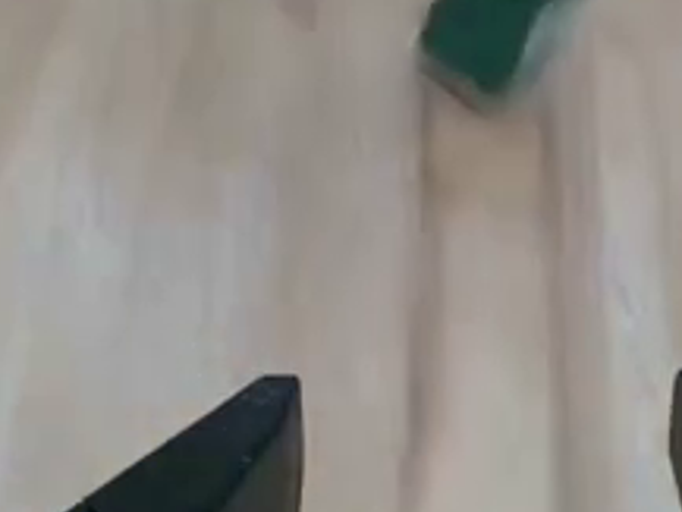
Q: please estimate depth for point (x=73, y=120)
No need to be exact.
A: 0.35 m
Q: depth from camera for point (x=403, y=416)
No need to be exact.
A: 0.32 m
Q: In three-dimensional space, how far apart are point (x=403, y=416) and point (x=158, y=463)? No need to be exact.
A: 0.24 m
